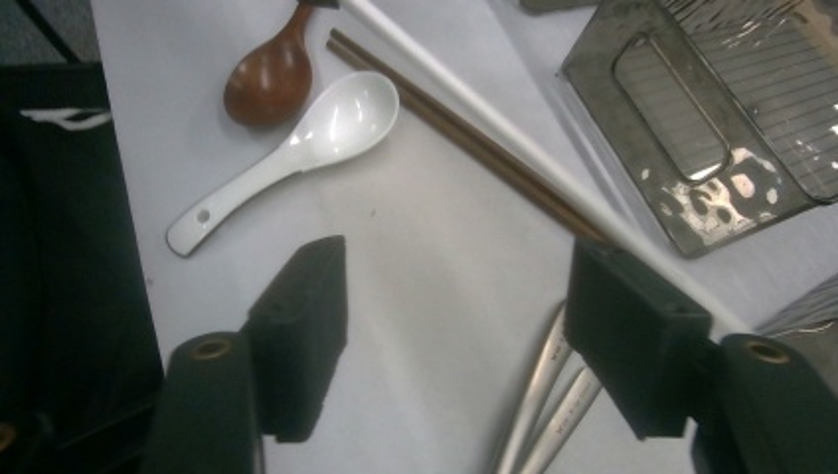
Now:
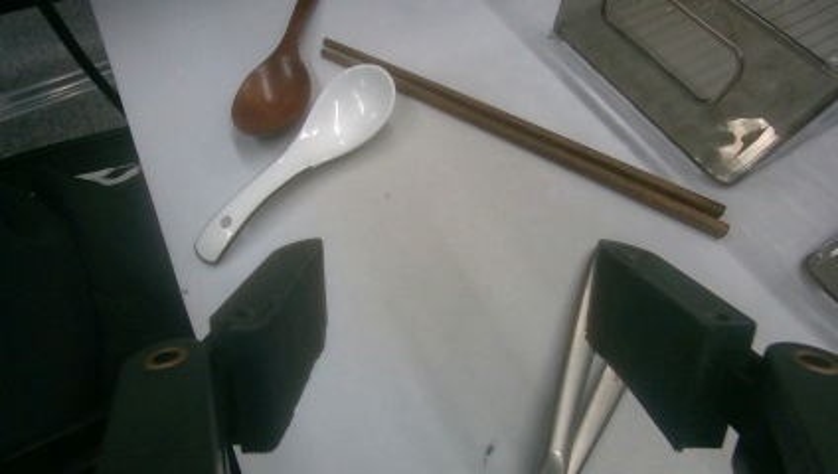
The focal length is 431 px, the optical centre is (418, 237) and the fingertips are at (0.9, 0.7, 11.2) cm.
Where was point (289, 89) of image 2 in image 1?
[288, 80]
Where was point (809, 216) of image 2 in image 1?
[752, 299]
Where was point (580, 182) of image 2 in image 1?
[559, 232]
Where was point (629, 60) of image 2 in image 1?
[625, 116]
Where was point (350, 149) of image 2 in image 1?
[344, 158]
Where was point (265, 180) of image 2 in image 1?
[251, 178]
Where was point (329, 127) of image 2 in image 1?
[324, 131]
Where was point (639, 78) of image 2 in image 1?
[631, 136]
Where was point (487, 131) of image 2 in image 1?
[480, 162]
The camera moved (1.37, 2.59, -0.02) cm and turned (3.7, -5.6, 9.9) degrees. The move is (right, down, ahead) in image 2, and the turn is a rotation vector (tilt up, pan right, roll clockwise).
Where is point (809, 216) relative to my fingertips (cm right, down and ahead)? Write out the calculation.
Match in image 1: (752, 299)
Lens distortion: small
Without the rotation = (752, 299) rotated by (-3.7, 5.6, -9.9) degrees = (837, 266)
Shift in y = 266 - 216 = 50 px
Pixels from centre = 266 - 237 = 29 px
Depth = (focal length * move down - pixels from centre * move ahead) / shift = (431 * 2.59 - 29 * (-0.02)) / 50 = (1116.29 - (-0.58)) / 50 = 1116.87 / 50 = 22.3 cm
Right of the camera: about 20.4 cm
Down from the camera: about -1.1 cm
Offset = (right, down, depth) - fingertips = (20.4, -1.1, 22.3) - (0.9, 0.7, 11.2) = (19.5, -1.8, 11.1) cm
Would closing now pinch that exact spot? no
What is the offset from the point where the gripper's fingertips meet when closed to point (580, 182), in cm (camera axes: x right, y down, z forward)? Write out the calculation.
Match in image 1: (559, 232)
Lens distortion: small
Without the rotation = (559, 232) rotated by (-3.7, 5.6, -9.9) degrees = (606, 231)
Shift in y = 231 - 182 = 49 px
Pixels from centre = 231 - 237 = -6 px
Depth = (focal length * move down - pixels from centre * move ahead) / shift = (431 * 2.59 - (-6) * (-0.02)) / 49 = (1116.29 - 0.12) / 49 = 1116.17 / 49 = 22.8 cm
Right of the camera = (x - centre x) * depth / focal length = (580 - 418) * 22.8 / 431 = 8.6 cm
Down from the camera = (y - centre y) * depth / focal length = (182 - 237) * 22.8 / 431 = -2.9 cm
Offset = (right, down, depth) - fingertips = (8.6, -2.9, 22.8) - (0.9, 0.7, 11.2) = (7.7, -3.6, 11.6) cm
Would closing now pinch that exact spot? no
